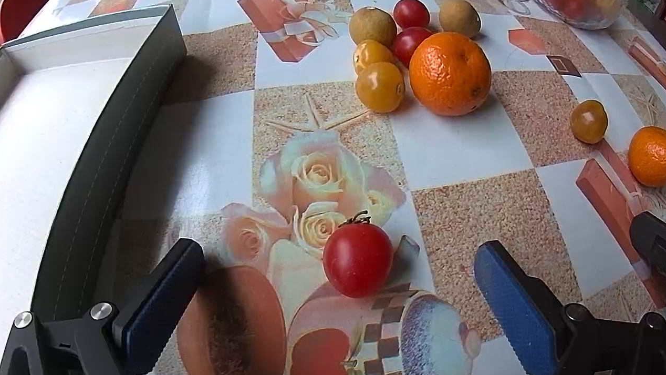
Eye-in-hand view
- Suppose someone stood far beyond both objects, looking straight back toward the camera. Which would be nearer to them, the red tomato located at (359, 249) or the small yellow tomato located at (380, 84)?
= the small yellow tomato
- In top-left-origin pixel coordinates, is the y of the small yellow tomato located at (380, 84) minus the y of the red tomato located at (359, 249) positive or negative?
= negative
